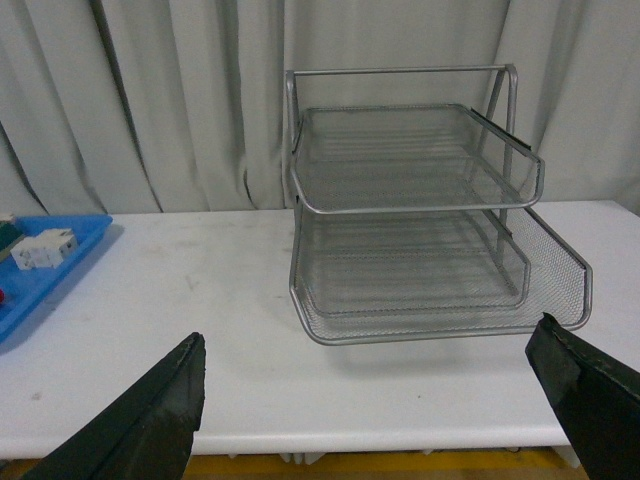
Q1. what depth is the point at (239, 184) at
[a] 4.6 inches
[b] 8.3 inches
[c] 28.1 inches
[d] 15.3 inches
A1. [c]

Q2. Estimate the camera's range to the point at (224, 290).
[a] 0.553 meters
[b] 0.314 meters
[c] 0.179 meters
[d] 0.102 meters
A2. [a]

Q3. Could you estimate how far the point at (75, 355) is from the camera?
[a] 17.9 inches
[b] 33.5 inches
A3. [a]

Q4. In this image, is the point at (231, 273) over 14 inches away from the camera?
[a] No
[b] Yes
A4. [b]

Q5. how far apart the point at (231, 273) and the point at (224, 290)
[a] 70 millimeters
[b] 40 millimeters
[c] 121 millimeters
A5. [b]

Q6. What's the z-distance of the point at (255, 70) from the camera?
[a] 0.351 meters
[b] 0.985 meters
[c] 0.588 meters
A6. [c]

